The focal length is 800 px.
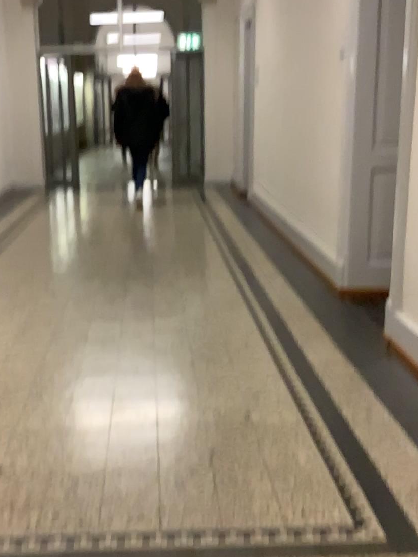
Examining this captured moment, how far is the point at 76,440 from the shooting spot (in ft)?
10.5

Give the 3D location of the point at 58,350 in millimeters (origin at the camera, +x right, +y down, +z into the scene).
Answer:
(-832, 397, 4404)

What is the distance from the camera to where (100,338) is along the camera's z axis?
4.59 m

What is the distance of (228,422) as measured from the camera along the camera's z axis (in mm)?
3394

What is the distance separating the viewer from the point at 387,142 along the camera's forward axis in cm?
483

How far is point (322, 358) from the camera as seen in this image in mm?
4179

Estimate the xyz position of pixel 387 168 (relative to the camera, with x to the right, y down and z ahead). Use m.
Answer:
(1.07, -0.66, 4.91)

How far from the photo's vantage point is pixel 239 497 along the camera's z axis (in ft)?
9.02

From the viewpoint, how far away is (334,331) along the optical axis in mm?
4628

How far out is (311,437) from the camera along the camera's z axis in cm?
324

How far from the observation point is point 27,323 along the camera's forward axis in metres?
4.93
